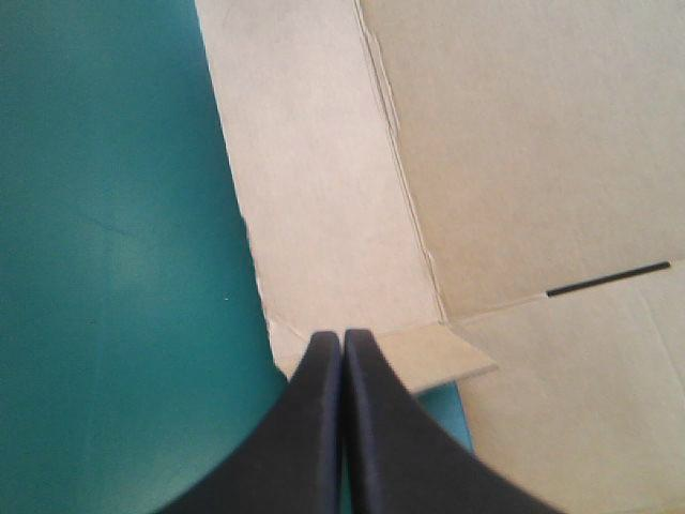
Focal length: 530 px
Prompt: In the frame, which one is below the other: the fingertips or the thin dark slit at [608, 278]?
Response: The fingertips appear below the thin dark slit at [608, 278] in the frame.

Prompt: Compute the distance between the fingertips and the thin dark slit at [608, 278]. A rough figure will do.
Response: About 0.24 m straight-line.

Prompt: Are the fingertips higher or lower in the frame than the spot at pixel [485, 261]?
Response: The fingertips are lower in the frame.

